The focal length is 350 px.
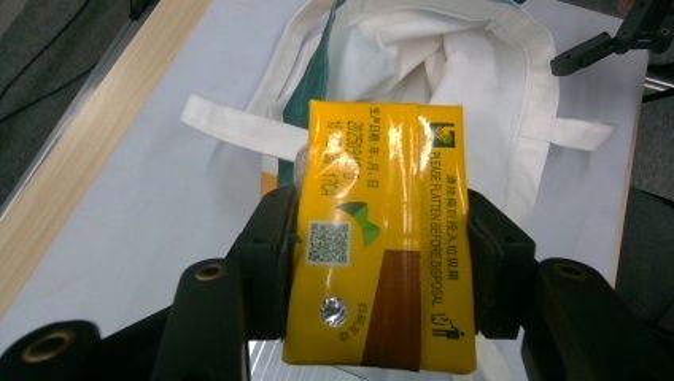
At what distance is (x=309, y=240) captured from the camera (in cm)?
8.3

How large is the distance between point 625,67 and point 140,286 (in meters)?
0.57

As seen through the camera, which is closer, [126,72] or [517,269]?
[517,269]

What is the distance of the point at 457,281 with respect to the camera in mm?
80

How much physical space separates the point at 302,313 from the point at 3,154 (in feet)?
4.84

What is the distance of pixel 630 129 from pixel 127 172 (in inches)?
21.19

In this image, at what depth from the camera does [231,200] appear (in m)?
0.34

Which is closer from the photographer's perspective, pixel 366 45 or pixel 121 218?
pixel 366 45

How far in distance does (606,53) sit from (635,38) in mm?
18

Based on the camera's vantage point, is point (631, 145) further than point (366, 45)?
Yes

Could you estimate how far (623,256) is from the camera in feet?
1.58

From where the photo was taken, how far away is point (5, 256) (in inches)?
13.44

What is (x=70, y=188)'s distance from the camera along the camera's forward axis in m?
0.36

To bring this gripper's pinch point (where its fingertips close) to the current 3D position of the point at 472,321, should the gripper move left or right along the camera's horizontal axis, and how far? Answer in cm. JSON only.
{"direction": "right", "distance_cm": 2.1}

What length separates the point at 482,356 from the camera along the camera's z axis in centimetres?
30.2

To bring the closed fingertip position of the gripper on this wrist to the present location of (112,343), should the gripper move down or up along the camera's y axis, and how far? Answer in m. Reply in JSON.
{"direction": "down", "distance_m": 0.020}

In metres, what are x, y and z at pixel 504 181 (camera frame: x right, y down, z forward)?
(0.132, -0.007, 0.271)

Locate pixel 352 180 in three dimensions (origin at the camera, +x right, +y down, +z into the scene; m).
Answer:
(0.004, -0.003, 0.088)

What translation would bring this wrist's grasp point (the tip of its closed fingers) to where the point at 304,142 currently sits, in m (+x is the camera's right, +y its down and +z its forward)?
(-0.031, -0.039, 0.111)

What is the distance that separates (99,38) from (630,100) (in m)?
1.52

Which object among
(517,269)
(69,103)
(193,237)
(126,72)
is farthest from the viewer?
(69,103)

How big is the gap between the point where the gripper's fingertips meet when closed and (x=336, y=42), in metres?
0.23

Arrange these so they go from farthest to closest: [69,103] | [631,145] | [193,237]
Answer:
[69,103], [631,145], [193,237]

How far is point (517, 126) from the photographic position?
1.028 ft

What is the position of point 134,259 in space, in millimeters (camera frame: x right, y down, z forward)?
(-191, 65, 323)

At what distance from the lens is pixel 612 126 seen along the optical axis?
29.5 centimetres

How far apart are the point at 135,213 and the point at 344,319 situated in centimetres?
32.7
